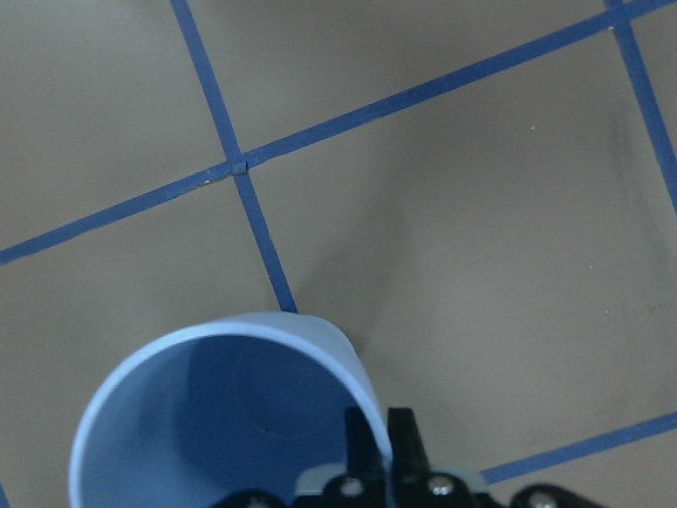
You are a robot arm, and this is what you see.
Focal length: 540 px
**From this vantage point, how far off is the spot at 224,4? Reply in plain English.**
About 33.3 cm.

**What's the range from the camera to the spot at 401,304? Reply in plain English.**
It's roughly 34.2 cm from the lens.

**The spot at 301,97 — depth? Reply in plain English.**
The camera is 33.5 cm from the spot at 301,97.

**How far does the spot at 275,6 lie from the point of view of this shot? Reply in plain English.**
Around 33.0 cm.

